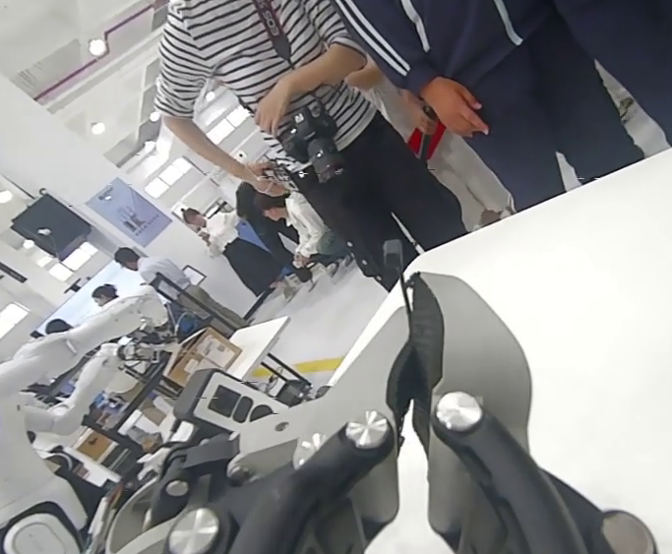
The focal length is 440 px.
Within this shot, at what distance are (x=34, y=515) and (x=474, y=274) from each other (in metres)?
1.46

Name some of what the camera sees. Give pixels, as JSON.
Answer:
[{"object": "black zip tie", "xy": [404, 287]}]

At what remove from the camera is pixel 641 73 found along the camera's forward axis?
67.2cm

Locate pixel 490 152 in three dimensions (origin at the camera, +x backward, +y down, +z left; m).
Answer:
(-0.893, -0.263, -0.331)

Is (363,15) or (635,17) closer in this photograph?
(635,17)

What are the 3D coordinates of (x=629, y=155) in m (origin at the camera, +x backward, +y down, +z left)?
(-0.848, -0.269, -0.641)

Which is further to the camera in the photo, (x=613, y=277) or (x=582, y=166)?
(x=582, y=166)

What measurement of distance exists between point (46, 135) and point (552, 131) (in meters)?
4.00

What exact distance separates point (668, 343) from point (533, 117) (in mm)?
725

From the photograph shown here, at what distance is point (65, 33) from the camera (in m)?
4.56

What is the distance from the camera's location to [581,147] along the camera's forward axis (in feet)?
2.81

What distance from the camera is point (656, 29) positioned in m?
0.62

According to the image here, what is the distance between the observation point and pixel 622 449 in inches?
8.38

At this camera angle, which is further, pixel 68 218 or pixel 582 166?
pixel 68 218

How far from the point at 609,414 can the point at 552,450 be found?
0.04m

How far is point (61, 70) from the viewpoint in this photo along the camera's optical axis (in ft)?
16.20

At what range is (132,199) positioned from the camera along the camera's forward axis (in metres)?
4.05

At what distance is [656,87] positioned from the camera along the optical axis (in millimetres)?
670
